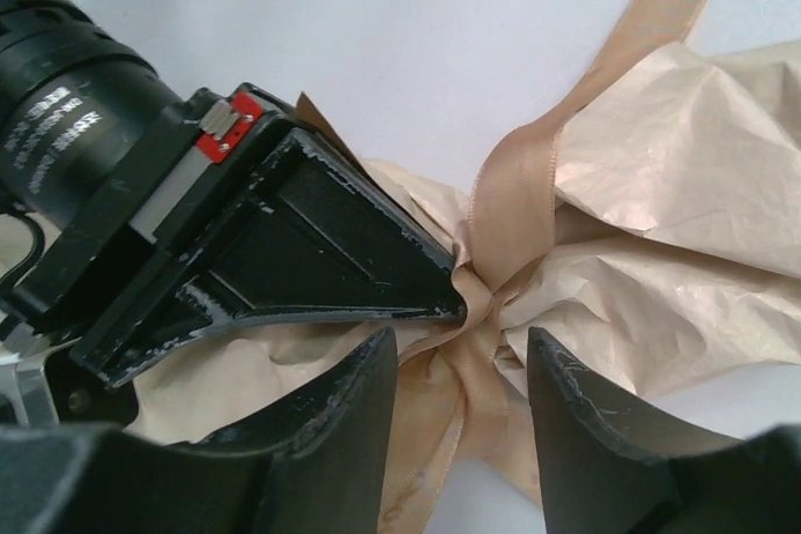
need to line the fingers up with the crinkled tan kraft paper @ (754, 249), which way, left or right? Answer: right
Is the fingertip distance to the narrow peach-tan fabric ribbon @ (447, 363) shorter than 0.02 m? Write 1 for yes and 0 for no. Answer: 0
